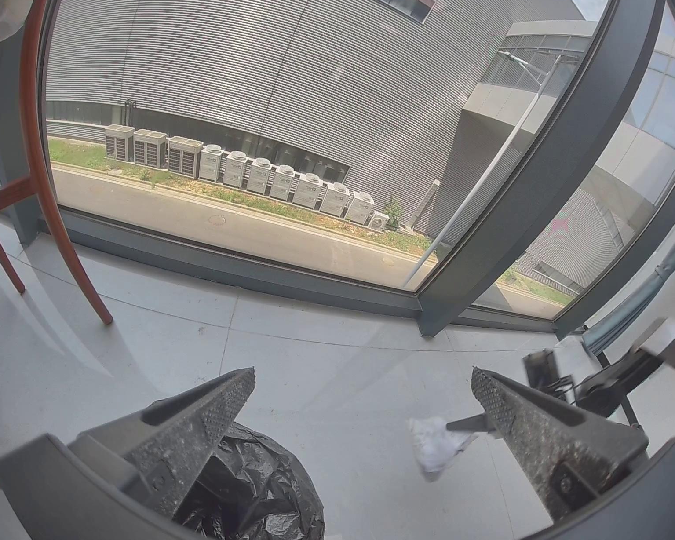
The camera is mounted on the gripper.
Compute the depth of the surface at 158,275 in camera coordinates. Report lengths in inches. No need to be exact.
22 in
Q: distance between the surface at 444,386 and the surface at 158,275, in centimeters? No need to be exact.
93 cm
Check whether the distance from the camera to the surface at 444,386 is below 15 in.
no
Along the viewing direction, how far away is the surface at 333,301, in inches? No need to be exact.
28 in
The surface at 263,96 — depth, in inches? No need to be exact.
16 in
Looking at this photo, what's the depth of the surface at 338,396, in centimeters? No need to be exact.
53 cm
